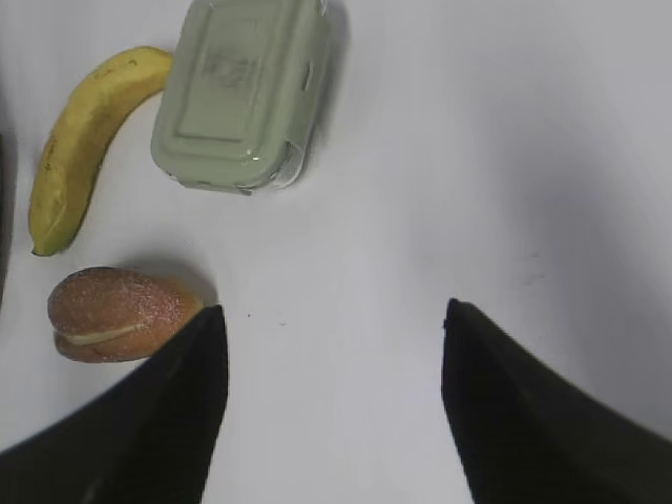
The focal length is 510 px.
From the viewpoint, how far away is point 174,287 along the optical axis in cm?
33.5

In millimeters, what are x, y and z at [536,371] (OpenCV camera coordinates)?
(34, 23, 88)

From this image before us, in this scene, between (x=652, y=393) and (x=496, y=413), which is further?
(x=652, y=393)

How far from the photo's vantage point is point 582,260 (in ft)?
0.911

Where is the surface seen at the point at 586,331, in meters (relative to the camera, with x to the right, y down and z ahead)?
(0.129, 0.051, 0.270)

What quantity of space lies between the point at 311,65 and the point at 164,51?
0.153 meters

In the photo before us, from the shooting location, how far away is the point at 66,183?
40.2 cm

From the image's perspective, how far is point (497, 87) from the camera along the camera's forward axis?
1.040 feet

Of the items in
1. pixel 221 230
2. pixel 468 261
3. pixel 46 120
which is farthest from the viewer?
pixel 46 120

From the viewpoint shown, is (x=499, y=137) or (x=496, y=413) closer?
(x=496, y=413)

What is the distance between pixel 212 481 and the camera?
1.092 ft

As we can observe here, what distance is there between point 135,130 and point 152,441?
394 millimetres

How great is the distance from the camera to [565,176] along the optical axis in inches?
11.44

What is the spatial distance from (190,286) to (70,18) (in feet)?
1.000

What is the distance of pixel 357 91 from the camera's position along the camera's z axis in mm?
354

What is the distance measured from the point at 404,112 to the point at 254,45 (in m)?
0.104

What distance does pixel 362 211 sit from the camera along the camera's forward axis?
0.332 m
